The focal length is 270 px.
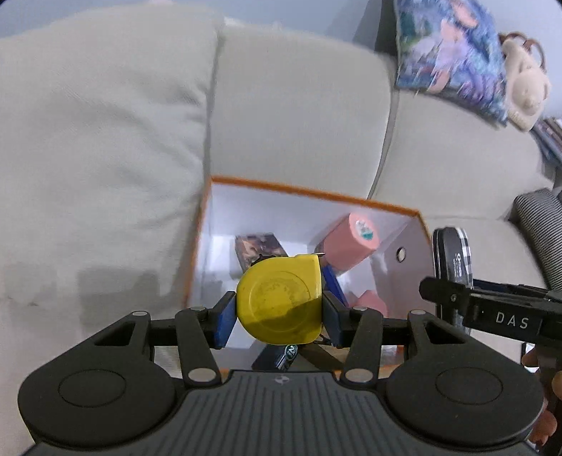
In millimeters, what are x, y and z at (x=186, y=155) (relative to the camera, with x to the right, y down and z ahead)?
(-108, -83, 282)

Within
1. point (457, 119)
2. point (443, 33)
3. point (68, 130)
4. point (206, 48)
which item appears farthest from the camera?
point (457, 119)

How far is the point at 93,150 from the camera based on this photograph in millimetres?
215

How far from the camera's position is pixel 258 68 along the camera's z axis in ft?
1.129

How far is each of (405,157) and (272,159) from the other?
263 mm

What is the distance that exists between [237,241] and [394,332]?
28.2 cm

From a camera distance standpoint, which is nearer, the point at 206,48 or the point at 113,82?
the point at 113,82

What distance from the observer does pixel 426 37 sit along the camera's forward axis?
13.55 inches

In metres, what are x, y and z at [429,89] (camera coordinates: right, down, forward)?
(0.276, -0.262, 0.389)

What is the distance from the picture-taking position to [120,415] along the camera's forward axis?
39mm

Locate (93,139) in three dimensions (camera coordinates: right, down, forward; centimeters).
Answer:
(-19.4, -9.3, 21.3)

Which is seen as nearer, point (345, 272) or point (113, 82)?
point (113, 82)

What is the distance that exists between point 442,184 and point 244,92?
1.504 ft

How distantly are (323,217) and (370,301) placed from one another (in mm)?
126

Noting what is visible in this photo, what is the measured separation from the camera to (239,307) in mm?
127

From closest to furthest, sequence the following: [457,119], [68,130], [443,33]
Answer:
[68,130], [443,33], [457,119]

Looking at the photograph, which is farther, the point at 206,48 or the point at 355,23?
the point at 355,23

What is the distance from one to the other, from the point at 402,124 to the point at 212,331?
48.4cm

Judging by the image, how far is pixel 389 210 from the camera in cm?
33.9

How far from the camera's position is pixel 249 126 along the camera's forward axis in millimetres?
379

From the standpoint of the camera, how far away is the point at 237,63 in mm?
335

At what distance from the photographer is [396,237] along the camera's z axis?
15.17 inches

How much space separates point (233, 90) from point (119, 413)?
15.62 inches
